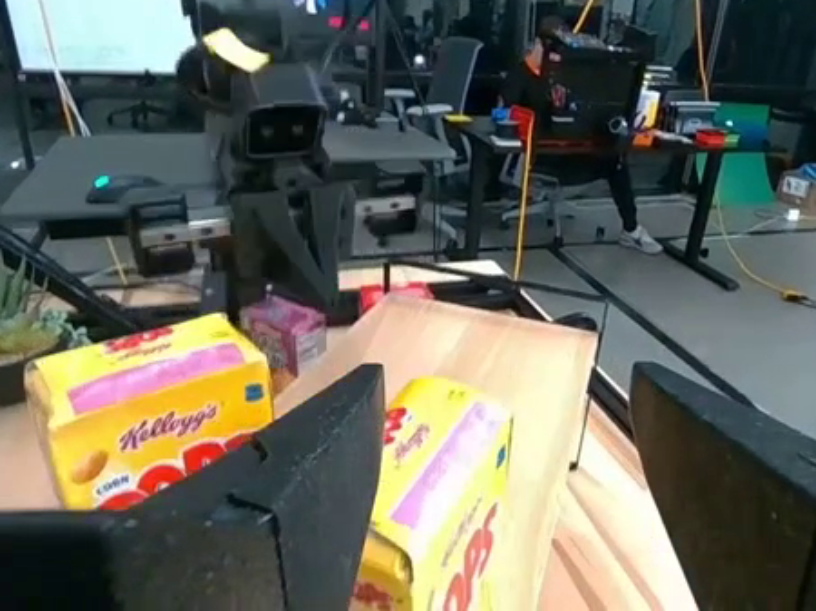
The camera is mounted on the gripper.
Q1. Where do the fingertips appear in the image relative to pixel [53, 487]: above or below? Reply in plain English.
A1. The fingertips appear above pixel [53, 487] in the image.

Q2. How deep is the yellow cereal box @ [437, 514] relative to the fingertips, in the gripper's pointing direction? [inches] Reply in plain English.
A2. Estimated 1.0 inches.

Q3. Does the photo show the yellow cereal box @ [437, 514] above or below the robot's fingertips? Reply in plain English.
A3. In the photo, the yellow cereal box @ [437, 514] is below the robot's fingertips.

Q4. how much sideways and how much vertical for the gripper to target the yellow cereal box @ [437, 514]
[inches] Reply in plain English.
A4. 0.6 inches left and 2.0 inches down to line up with the yellow cereal box @ [437, 514].

